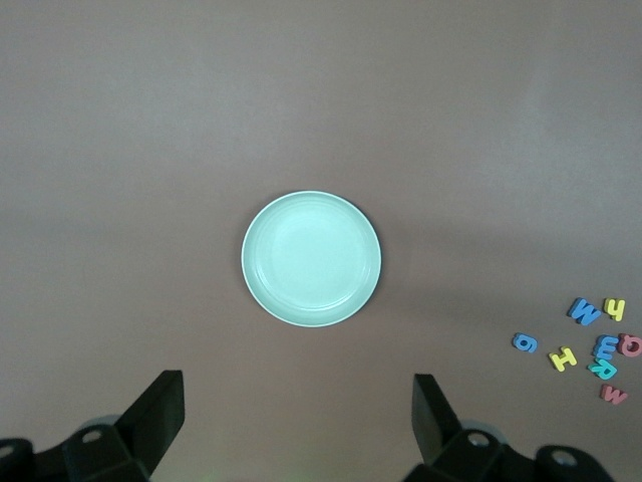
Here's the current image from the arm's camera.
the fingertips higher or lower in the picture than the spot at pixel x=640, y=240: lower
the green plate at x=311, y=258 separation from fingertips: 16 inches
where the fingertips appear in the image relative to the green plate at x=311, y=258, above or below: below
